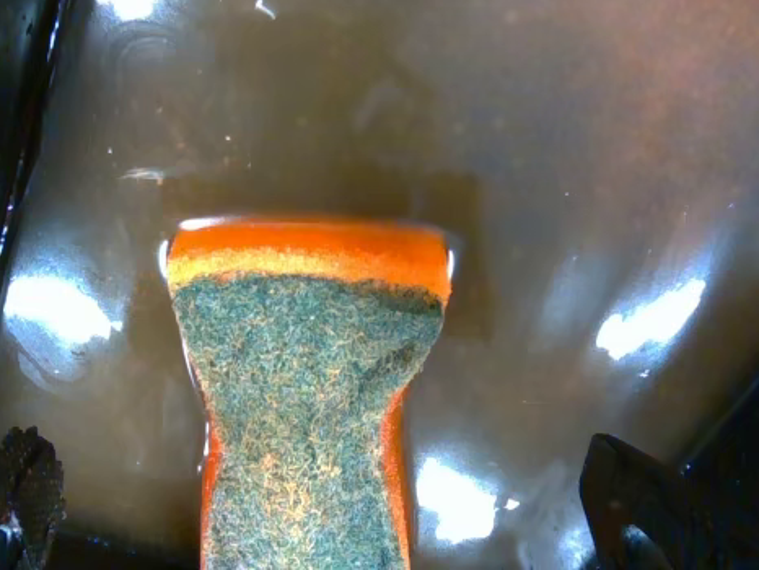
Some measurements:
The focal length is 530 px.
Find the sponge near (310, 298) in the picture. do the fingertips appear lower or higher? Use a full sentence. The fingertips are lower in the picture.
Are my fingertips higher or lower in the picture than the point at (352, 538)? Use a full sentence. In the picture, the fingertips appear higher than the point at (352, 538).
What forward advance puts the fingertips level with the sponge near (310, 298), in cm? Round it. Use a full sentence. Along the gripper's pointing direction, the sponge near (310, 298) lies ahead of the fingertips by 1cm.
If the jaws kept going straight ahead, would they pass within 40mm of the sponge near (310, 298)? Yes
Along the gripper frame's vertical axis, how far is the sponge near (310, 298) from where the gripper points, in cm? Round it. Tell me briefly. Move the gripper 3cm up.
